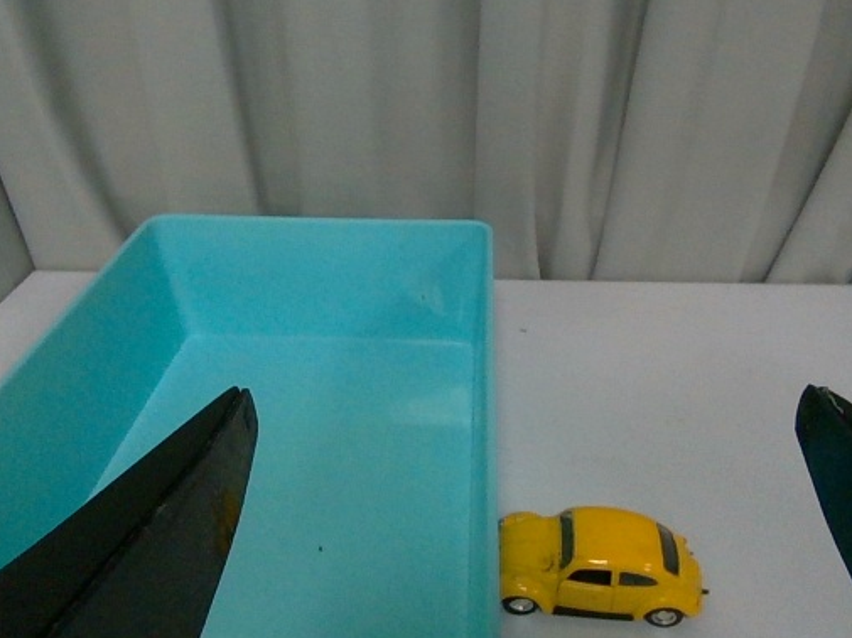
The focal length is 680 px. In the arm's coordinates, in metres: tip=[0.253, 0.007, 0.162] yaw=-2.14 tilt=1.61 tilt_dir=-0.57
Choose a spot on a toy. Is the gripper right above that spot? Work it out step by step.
Toy: at (593, 561)
Where the gripper would land: below the picture
Offset right in the picture ≈ 0.059 m
Offset up in the picture ≈ 0.129 m
Picture right, in the arm's axes = (cos(yaw), sin(yaw)) = (cos(-2.14), sin(-2.14)) = (-0.539, -0.842)
Picture up, in the arm's axes = (-sin(yaw), cos(yaw)) = (0.842, -0.539)
Move = offset right × picture right + offset up × picture up = 0.059 × (-0.539, -0.842) + 0.129 × (0.842, -0.539) = (0.077, -0.119) m
Target = tip + move = (0.253, 0.007) + (0.077, -0.119) = (0.330, -0.112) m
Distance to move = √(0.077² + (-0.119)²) = 0.142 m
Lined up (within 0.02 m)? 0.142 ≥ 0.02, so no
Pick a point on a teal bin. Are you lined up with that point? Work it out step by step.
Teal bin: at (351, 324)
Where the gripper would land: below the picture
Offset right in the picture ≈ -0.081 m
Offset up in the picture ≈ 0.336 m
Picture right, in the arm's axes = (cos(yaw), sin(yaw)) = (cos(-2.14), sin(-2.14)) = (-0.539, -0.842)
Picture up, in the arm's axes = (-sin(yaw), cos(yaw)) = (0.842, -0.539)
Move = offset right × picture right + offset up × picture up = -0.081 × (-0.539, -0.842) + 0.336 × (0.842, -0.539) = (0.327, -0.113) m
Target = tip + move = (0.253, 0.007) + (0.327, -0.113) = (0.580, -0.106) m
Distance to move = √(0.327² + (-0.113)²) = 0.346 m
Lined up (within 0.02 m)? 0.346 ≥ 0.02, so no
